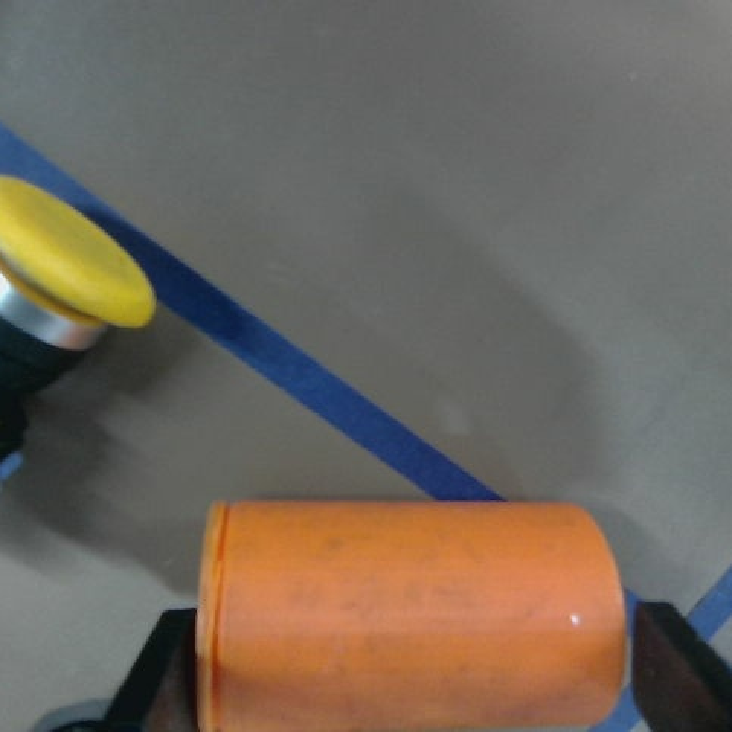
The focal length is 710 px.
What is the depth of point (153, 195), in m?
0.154
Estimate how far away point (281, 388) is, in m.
0.164
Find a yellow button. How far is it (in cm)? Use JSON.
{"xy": [41, 237], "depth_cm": 12.4}
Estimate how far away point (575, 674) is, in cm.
13.4
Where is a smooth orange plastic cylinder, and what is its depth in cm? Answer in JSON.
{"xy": [349, 616], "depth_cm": 13.1}
